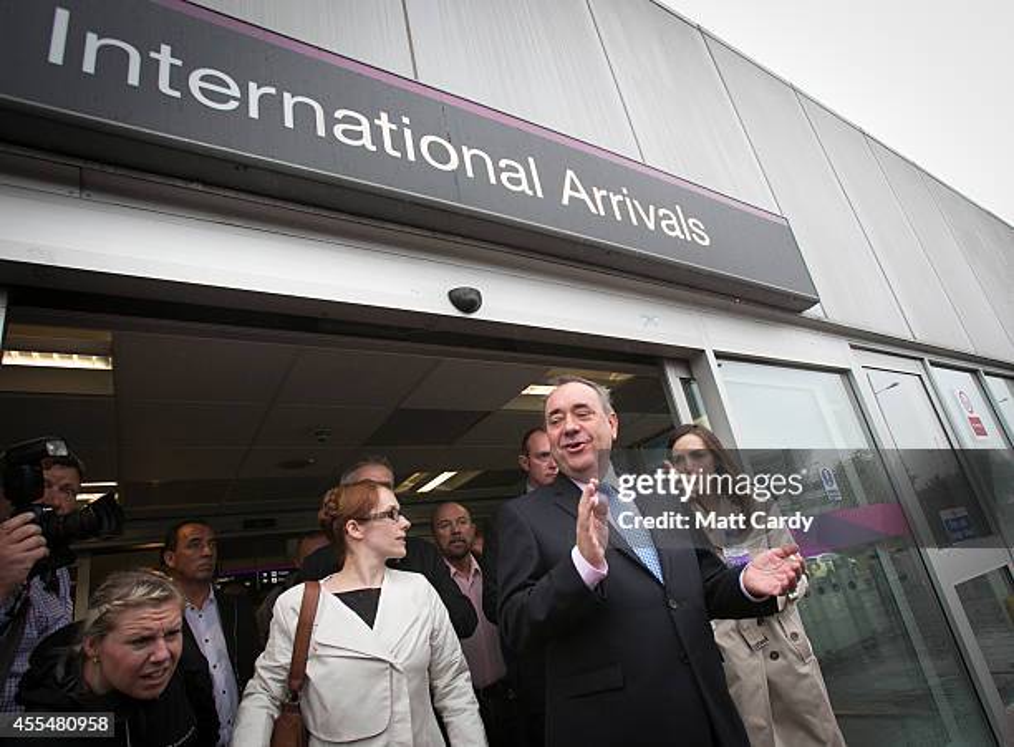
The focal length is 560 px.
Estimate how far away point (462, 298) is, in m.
2.069
